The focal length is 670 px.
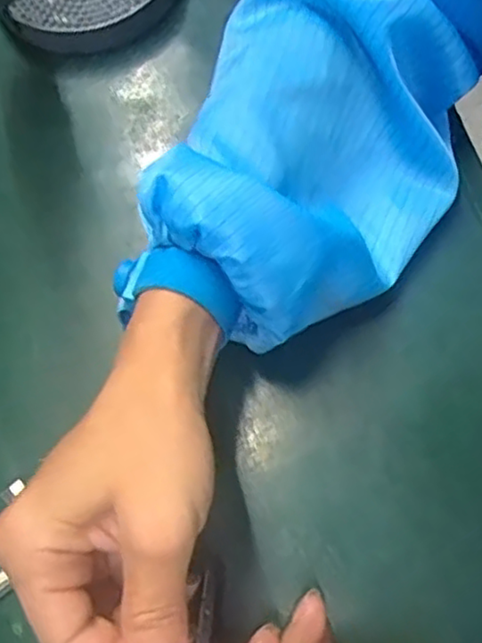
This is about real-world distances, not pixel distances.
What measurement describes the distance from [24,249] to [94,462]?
17.1cm

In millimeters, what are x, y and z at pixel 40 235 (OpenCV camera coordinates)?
(-107, -46, 364)

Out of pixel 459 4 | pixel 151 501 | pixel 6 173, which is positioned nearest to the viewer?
pixel 151 501

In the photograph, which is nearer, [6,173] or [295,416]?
[295,416]

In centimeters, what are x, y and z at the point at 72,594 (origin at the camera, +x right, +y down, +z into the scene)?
(-5.5, 9.0, 22.3)

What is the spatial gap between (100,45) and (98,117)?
0.04m

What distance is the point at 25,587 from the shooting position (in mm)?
220

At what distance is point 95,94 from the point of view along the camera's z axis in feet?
1.27

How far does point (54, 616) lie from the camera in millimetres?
220

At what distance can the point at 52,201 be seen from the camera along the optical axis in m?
0.37

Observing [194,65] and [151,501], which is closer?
[151,501]

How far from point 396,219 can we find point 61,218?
179 mm

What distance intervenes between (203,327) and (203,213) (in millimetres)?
45

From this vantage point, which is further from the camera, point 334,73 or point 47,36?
point 47,36

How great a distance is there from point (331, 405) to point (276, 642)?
4.29 inches

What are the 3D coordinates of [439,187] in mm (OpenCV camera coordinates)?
(99, -67, 329)

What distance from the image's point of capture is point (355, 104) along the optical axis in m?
0.31

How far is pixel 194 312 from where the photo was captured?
0.26 meters

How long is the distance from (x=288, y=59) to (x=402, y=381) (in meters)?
0.16

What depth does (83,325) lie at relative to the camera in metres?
0.34

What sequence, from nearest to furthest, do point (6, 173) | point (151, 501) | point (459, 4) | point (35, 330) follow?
point (151, 501), point (459, 4), point (35, 330), point (6, 173)

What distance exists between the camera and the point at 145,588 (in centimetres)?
21.9

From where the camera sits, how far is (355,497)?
0.991ft
